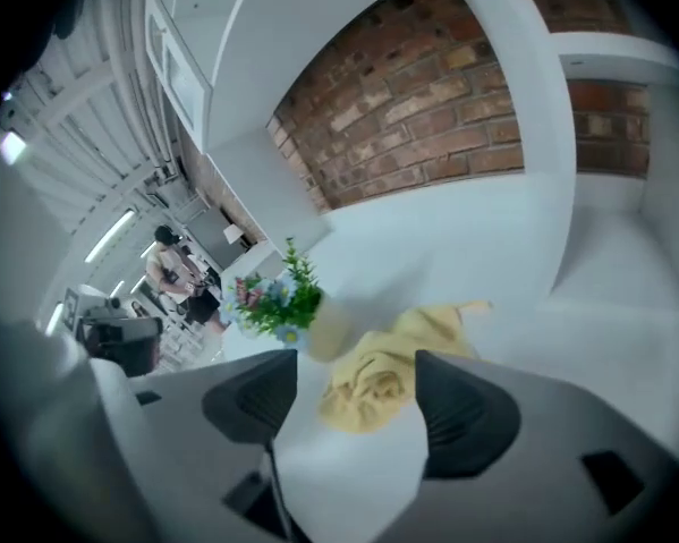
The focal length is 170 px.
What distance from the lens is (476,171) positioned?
0.298 meters

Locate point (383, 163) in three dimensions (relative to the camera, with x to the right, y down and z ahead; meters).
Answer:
(0.129, -0.324, 0.449)

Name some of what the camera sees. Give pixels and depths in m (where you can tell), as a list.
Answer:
- pot (327, 325): 0.239 m
- yellow cloth (373, 385)
- counter (436, 251): 0.323 m

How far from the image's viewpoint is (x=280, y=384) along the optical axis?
0.071 m

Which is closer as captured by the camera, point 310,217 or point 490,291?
point 490,291

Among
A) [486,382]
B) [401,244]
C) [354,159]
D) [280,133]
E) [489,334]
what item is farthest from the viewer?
[280,133]

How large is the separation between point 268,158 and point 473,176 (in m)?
0.672

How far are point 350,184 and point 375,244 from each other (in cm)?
28.1

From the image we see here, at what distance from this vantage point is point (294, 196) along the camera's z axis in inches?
25.16

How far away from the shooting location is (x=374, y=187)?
533mm

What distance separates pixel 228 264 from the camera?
7.041ft

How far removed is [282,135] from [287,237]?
0.446 meters

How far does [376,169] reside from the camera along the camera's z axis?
1.563 feet

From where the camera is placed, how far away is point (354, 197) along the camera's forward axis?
626 millimetres

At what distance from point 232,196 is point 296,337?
6.201ft

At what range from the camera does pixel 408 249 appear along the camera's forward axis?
1.234ft

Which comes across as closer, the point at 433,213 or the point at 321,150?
the point at 433,213

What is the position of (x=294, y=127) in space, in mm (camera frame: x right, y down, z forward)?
(-182, -549, 527)
